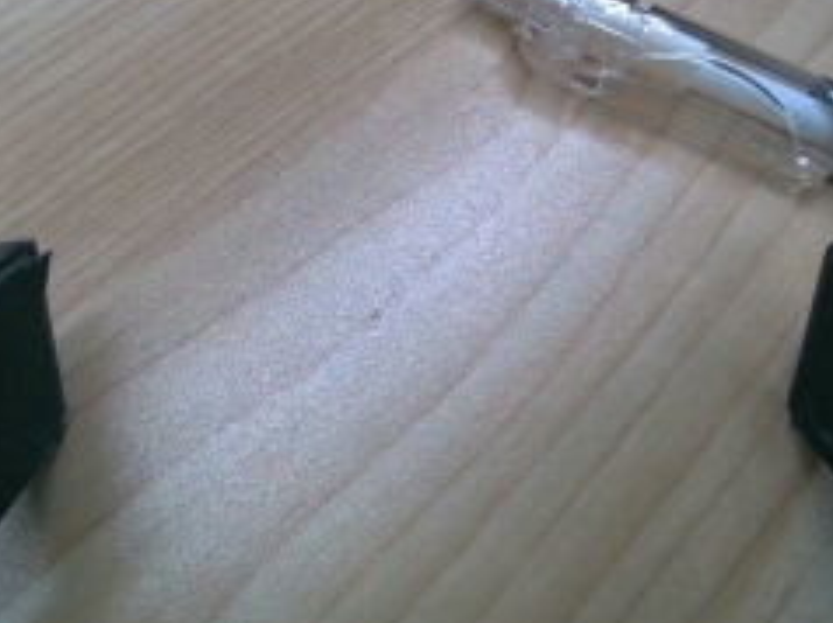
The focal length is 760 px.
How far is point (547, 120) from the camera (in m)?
0.11
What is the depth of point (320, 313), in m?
0.10
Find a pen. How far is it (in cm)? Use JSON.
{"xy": [617, 47], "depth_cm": 11.0}
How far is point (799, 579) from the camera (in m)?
0.09
